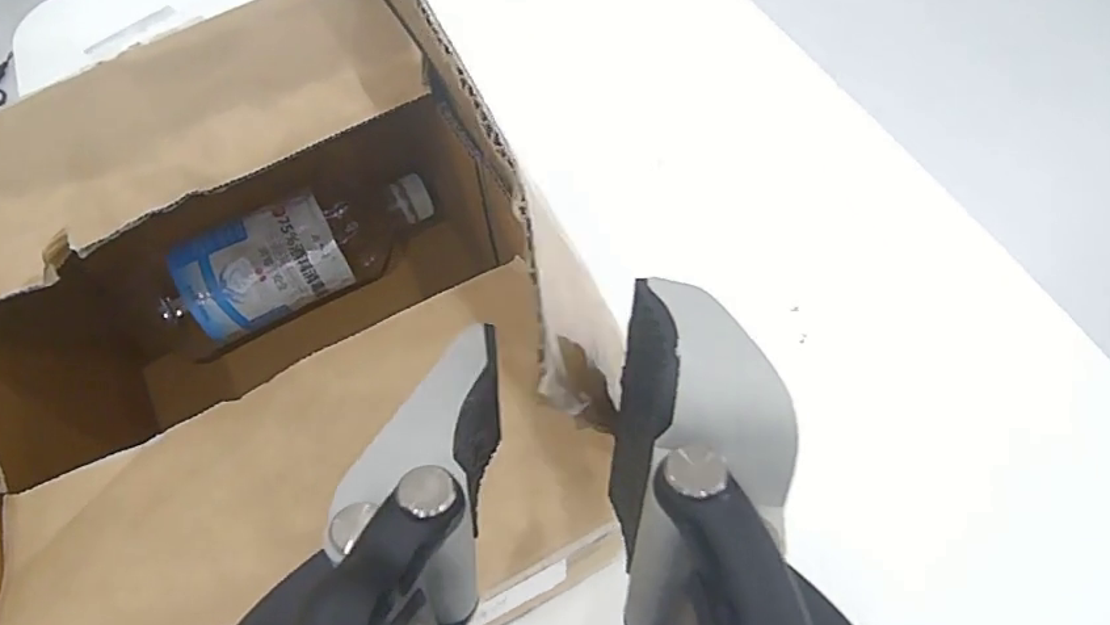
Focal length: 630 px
Jaw opening for the blue-labelled bottle?
A: 9.3 centimeters
B: 6.1 centimeters
Answer:
B
Give the true size of the blue-labelled bottle along its longest axis.
A: 18.0 centimeters
B: 25.4 centimeters
Answer:
A
